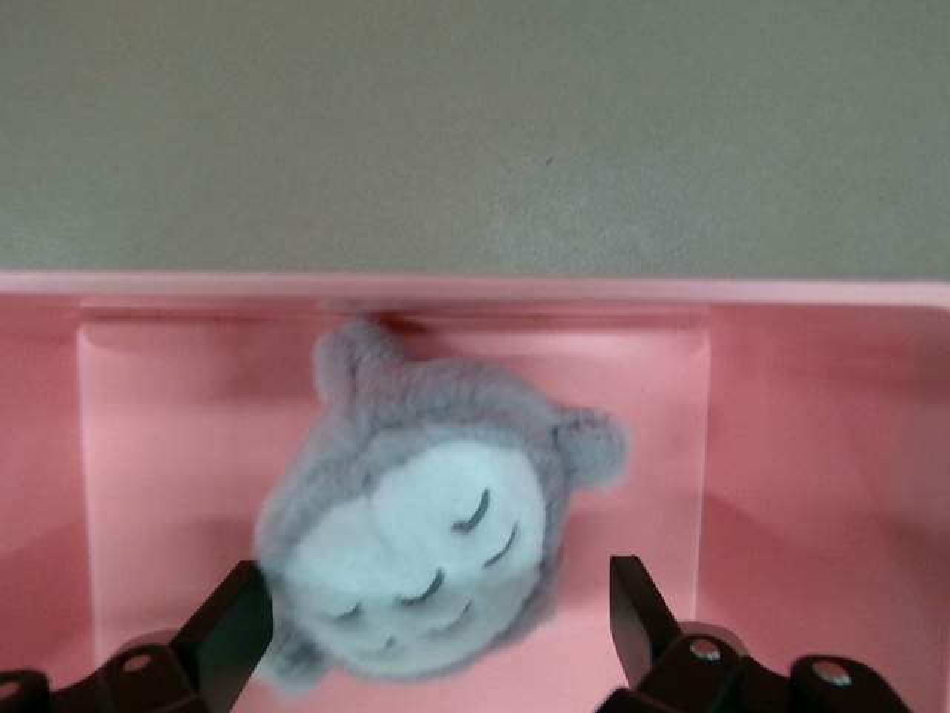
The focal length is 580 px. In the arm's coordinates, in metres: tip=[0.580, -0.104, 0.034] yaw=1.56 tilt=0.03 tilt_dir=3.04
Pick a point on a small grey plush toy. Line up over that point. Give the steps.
Small grey plush toy: at (410, 526)
Spot straight below the gripper: (440, 568)
Error right in the picture: about -0.005 m
Error up in the picture: about 0.025 m
Picture right, in the arm's axes = (cos(yaw), sin(yaw)) = (cos(1.56), sin(1.56)) = (0.011, 1.000)
Picture up, in the arm's axes = (-sin(yaw), cos(yaw)) = (-1.000, 0.011)
Move = error right * picture right + error up * picture up = -0.005 * (0.011, 1.000) + 0.025 * (-1.000, 0.011) = (-0.025, -0.005) m
Target = tip + move = (0.580, -0.104) + (-0.025, -0.005) = (0.555, -0.109) m
Distance to move = sqrt((-0.025)^2 + (-0.005)^2) = 0.025 m
Lined up to begin with (within 0.02 m)? 0.025 >= 0.02, so no
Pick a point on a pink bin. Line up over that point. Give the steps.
Pink bin: at (783, 501)
Spot straight below the gripper: (440, 568)
Error right in the picture: about 0.098 m
Error up in the picture: about 0.018 m
Picture right, in the arm's axes = (cos(yaw), sin(yaw)) = (cos(1.56), sin(1.56)) = (0.011, 1.000)
Picture up, in the arm's axes = (-sin(yaw), cos(yaw)) = (-1.000, 0.011)
Move = error right * picture right + error up * picture up = 0.098 * (0.011, 1.000) + 0.018 * (-1.000, 0.011) = (-0.017, 0.098) m
Target = tip + move = (0.580, -0.104) + (-0.017, 0.098) = (0.563, -0.006) m
Distance to move = sqrt((-0.017)^2 + 0.098^2) = 0.099 m
Lined up to begin with (within 0.02 m)? 0.099 >= 0.02, so no
